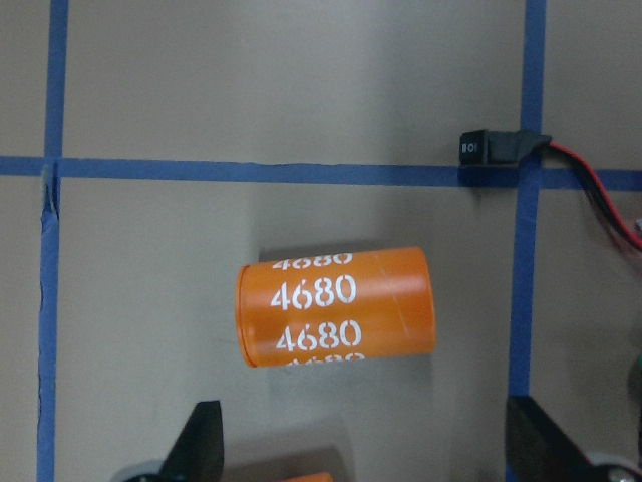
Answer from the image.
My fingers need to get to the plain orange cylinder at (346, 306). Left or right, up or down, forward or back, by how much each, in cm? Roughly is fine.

0 cm to the left, 3 cm up and 3 cm forward to reach the plain orange cylinder at (346, 306).

